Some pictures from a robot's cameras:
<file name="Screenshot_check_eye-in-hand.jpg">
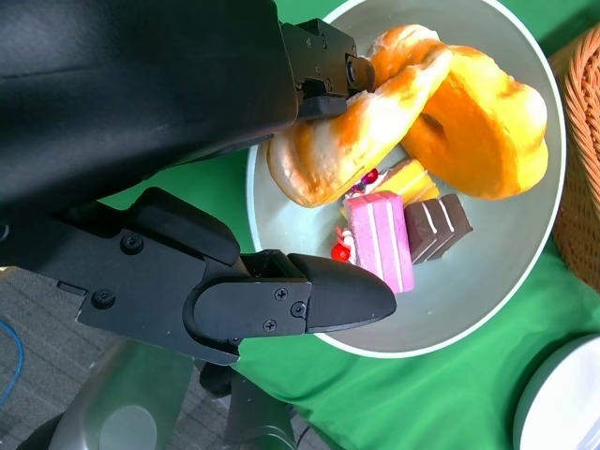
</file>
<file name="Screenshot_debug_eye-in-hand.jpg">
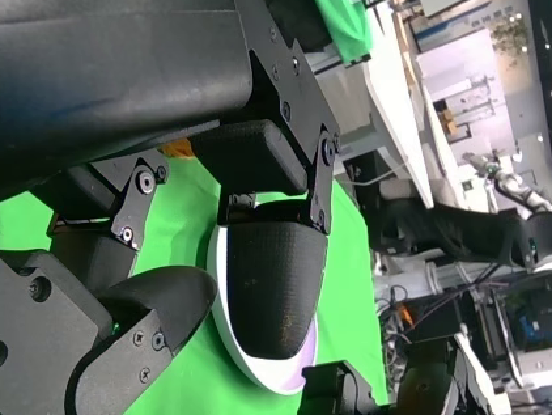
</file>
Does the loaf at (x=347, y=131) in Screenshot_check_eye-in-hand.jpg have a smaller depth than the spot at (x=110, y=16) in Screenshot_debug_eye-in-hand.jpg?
No
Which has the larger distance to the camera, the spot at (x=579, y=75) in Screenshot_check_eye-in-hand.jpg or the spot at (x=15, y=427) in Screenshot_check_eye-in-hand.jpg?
spot at (x=15, y=427) in Screenshot_check_eye-in-hand.jpg
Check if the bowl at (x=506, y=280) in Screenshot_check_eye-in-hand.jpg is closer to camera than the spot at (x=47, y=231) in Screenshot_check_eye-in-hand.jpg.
No
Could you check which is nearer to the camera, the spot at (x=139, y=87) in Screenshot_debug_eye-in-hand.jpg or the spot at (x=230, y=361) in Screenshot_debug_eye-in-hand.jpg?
spot at (x=139, y=87) in Screenshot_debug_eye-in-hand.jpg
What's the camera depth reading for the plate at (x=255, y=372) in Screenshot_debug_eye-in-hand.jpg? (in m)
0.434
